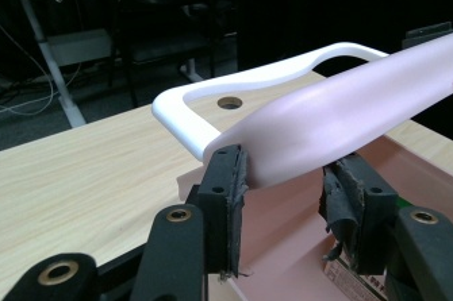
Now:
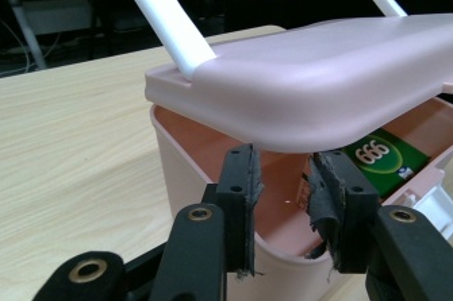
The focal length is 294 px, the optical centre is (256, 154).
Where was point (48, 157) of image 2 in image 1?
[85, 228]
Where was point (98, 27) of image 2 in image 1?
[117, 55]
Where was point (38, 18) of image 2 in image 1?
[61, 50]
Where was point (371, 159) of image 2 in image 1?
hidden
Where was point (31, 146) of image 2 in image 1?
[69, 216]
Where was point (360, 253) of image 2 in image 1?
on the gripper
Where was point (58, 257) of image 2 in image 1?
out of view
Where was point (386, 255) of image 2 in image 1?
on the gripper
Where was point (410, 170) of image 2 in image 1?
hidden
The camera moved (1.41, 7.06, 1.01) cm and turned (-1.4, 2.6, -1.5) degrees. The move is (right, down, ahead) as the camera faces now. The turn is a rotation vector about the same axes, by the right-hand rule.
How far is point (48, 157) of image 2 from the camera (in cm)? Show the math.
In image 1: (85, 228)
Lens distortion: small
Without the rotation = (85, 228) rotated by (1.4, -2.6, 1.5) degrees = (66, 218)
Shift in y = 218 − 157 = 61 px
Pixels from centre = 218 − 154 = 64 px
Depth = (focal length × move down − pixels from centre × move ahead) / shift = (294 × 7.06 − 64 × 1.01) / 61 = (2075.64 − 64.64) / 61 = 2011 / 61 = 33.0 cm
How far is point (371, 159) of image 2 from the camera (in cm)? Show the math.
In image 1: hidden, so can't triangulate
Estimated depth ≈ 25.3 cm
